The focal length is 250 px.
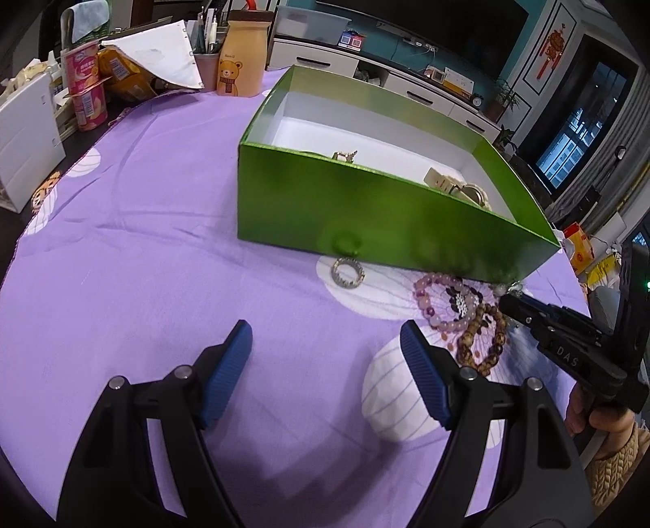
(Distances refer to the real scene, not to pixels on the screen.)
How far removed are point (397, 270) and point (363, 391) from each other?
9.3 centimetres

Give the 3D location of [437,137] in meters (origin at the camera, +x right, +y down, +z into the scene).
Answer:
(0.153, -0.164, 0.287)

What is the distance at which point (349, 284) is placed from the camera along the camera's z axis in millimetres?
164

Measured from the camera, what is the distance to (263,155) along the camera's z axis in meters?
0.109

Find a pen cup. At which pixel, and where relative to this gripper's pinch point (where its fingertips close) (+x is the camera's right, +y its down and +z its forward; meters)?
[207, 61], offset (-0.169, -0.318, 0.116)

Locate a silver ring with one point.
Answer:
[347,273]

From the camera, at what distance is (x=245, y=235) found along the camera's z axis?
0.156 meters

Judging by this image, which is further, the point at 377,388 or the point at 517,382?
the point at 517,382

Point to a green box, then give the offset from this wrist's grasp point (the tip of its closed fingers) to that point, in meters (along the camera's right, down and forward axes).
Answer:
[365,211], offset (0.023, -0.060, 0.007)

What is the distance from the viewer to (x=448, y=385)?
0.224ft

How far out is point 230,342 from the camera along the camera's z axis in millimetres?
94

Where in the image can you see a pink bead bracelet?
(443, 300)

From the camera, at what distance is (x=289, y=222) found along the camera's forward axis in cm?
14.5

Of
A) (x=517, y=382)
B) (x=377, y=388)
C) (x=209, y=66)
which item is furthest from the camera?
(x=209, y=66)

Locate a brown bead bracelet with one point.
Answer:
[484, 341]

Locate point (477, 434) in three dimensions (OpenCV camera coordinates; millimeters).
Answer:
(41, 47, 44)

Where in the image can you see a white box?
(24,138)

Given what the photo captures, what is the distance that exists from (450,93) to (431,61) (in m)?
0.344

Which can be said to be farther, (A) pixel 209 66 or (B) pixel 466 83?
(B) pixel 466 83

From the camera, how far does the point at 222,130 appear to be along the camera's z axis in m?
0.230

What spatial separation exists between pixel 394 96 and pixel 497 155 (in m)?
0.154

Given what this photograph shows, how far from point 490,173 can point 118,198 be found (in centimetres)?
40.9

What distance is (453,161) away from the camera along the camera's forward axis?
1.037ft
